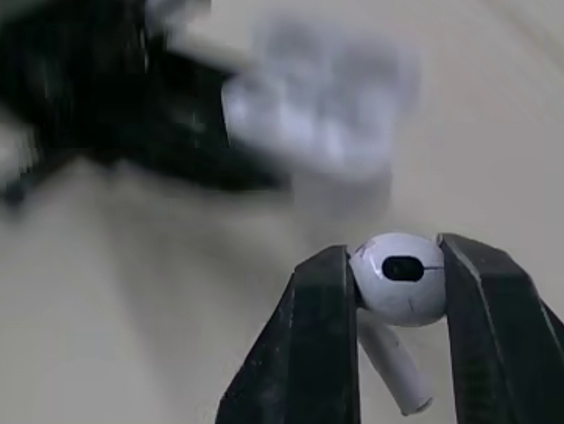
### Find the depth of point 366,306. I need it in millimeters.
94 millimeters or so.

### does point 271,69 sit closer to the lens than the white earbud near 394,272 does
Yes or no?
no

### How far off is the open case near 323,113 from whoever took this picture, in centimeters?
About 17.5 centimeters.

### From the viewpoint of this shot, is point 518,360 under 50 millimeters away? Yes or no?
no

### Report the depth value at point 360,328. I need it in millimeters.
That's 98 millimeters.

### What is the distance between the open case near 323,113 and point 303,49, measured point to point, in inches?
Around 1.0 inches, point to point.

